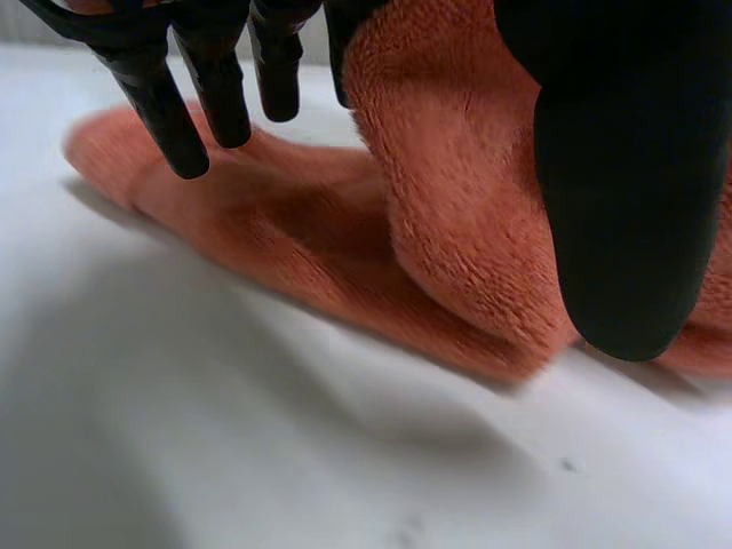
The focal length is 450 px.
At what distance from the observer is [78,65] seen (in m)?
0.45

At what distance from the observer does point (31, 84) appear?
0.35m

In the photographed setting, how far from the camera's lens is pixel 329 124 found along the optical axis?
40.4cm

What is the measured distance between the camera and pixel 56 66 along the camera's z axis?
0.43 meters

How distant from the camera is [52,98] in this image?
0.33m

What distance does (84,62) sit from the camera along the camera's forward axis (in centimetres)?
47.5

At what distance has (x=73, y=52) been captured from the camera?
1.731ft

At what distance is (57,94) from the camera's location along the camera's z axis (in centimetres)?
33.9
